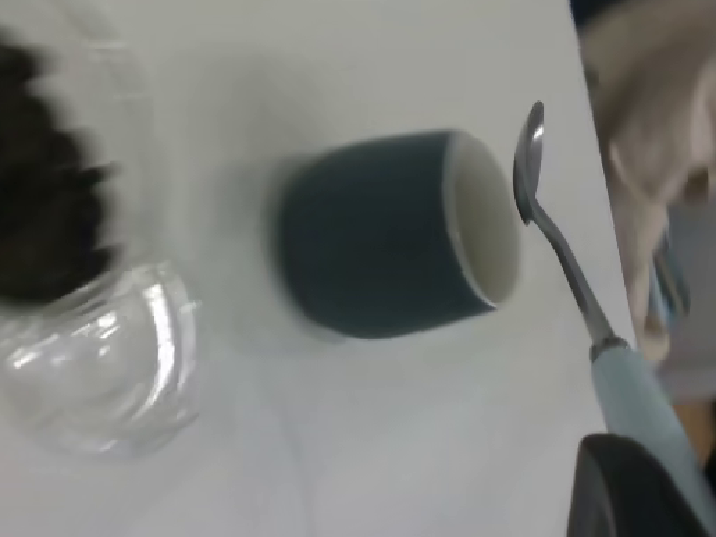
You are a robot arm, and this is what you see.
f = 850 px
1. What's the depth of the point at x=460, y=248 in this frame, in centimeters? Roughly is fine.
35cm
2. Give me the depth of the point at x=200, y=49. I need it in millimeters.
369mm
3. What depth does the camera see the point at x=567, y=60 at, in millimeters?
834mm
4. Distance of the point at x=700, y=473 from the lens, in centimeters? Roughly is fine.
12cm
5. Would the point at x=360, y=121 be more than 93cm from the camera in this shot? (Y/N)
N
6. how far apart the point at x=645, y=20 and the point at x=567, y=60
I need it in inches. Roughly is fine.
11in
